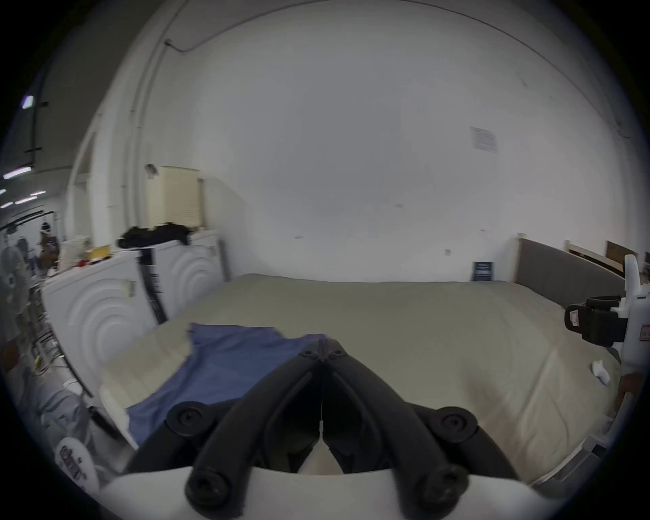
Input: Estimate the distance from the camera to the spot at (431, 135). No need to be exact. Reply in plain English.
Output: Looks like 91 centimetres.
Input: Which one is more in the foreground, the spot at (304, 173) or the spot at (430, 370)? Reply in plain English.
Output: That's the spot at (430, 370).
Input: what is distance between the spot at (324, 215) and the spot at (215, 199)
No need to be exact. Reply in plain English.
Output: Estimated: 88 centimetres.
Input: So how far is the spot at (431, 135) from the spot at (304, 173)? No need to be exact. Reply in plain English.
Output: ~86 centimetres
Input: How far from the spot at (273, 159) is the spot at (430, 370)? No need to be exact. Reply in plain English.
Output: My estimate is 137 centimetres.
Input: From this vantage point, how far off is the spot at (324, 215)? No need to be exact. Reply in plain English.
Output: Its depth is about 118 centimetres.
